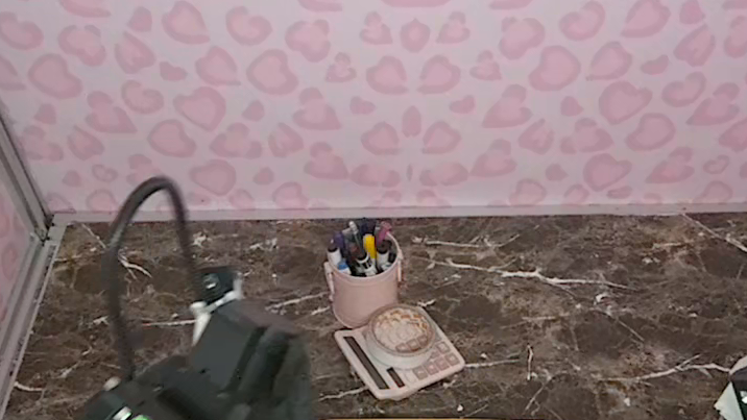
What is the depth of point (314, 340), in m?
1.076
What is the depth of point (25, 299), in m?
1.177
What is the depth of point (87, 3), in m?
0.995
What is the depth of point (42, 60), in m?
1.058
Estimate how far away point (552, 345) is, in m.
1.074
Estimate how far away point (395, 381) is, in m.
1.005
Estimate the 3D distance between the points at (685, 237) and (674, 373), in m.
0.263
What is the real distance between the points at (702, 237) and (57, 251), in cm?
99.5
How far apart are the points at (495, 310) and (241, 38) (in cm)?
51.1
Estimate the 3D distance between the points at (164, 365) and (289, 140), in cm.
56.1
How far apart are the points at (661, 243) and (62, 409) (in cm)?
89.4
